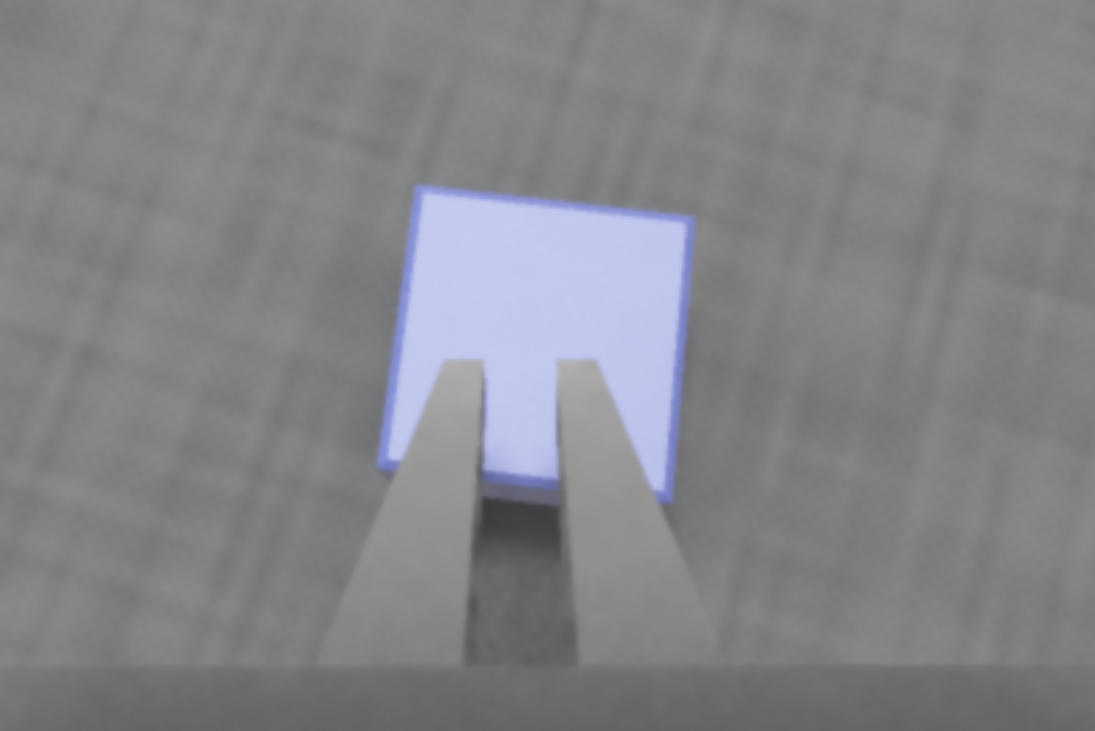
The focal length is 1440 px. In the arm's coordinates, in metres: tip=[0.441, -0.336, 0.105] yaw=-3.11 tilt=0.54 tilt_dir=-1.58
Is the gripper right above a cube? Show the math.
Cube: pixel (535, 313)
Going straight down, the gripper lands at: (513, 423)
Gap right in the picture ≈ 0.002 m
Gap up in the picture ≈ 0.014 m
Picture right, in the arm's axes = (cos(yaw), sin(yaw)) = (cos(-3.11), sin(-3.11)) = (-1.000, -0.032)
Picture up, in the arm's axes = (-sin(yaw), cos(yaw)) = (0.032, -1.000)
Move = gap right × picture right + gap up × picture up = 0.002 × (-1.000, -0.032) + 0.014 × (0.032, -1.000) = (-0.002, -0.014) m
Goal = tip + move = (0.441, -0.336) + (-0.002, -0.014) = (0.439, -0.350) m
Distance to move = √((-0.002)² + (-0.014)²) = 0.014 m
Lined up (within 0.02 m)? 0.014 < 0.02, so yes
